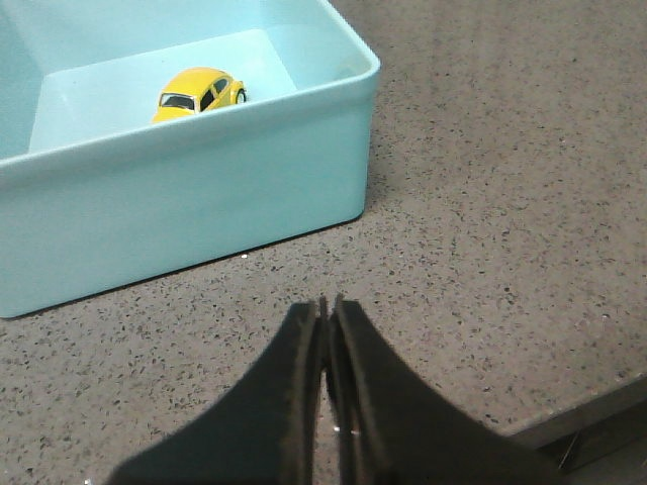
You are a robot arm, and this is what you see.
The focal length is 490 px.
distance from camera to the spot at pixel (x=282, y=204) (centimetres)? 27.8
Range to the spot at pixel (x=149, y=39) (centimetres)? 48.8
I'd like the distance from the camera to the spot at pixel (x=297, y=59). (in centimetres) 39.9
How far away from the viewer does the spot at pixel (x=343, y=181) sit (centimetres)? 28.1
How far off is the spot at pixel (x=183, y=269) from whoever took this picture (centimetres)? 29.5
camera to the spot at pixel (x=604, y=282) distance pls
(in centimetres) 26.3
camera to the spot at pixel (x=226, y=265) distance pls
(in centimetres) 29.4
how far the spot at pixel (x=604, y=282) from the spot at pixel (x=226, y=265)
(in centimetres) 20.7
